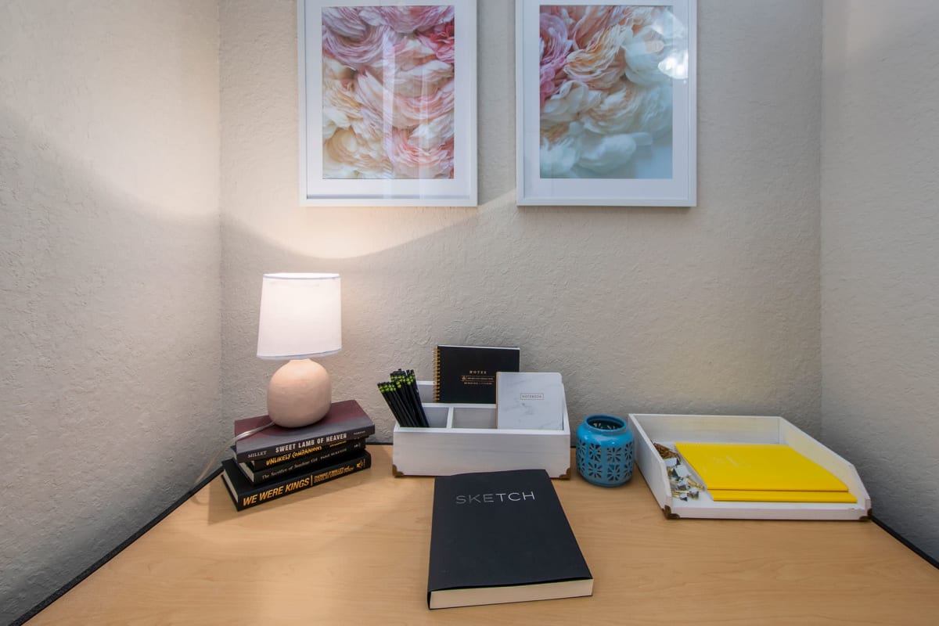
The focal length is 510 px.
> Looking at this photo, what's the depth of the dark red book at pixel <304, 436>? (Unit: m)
Approx. 0.781 m.
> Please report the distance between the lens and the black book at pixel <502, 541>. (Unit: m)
Approx. 0.623 m.
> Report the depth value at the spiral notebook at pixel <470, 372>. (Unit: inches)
Approx. 35.5 in.
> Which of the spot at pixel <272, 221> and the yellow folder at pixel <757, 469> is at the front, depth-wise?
The yellow folder at pixel <757, 469>.
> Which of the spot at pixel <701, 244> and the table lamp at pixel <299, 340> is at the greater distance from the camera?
The spot at pixel <701, 244>.
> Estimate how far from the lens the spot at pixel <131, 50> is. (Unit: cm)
Approx. 74.5 cm.
